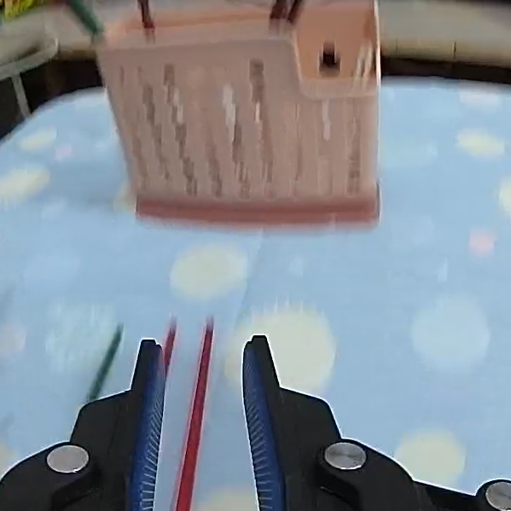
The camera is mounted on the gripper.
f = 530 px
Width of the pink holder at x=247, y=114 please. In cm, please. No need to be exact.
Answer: 18 centimetres
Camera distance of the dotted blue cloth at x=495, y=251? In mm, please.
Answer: 318 millimetres
